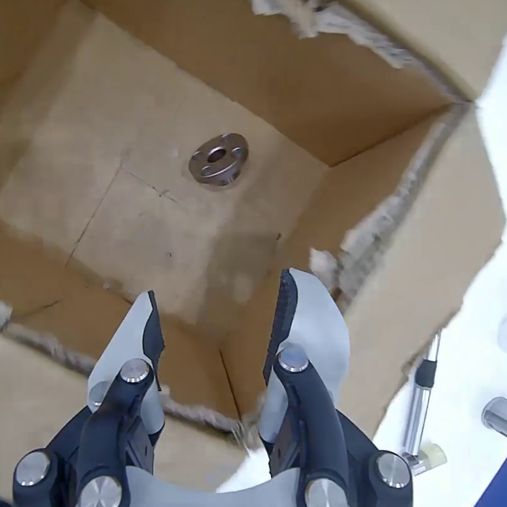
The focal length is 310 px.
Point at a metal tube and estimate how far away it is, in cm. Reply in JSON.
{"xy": [422, 396], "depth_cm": 36.9}
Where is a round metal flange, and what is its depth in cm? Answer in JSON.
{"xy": [219, 161], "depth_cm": 28.2}
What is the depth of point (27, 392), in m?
0.157
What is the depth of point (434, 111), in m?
0.165
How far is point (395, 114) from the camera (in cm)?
18.2
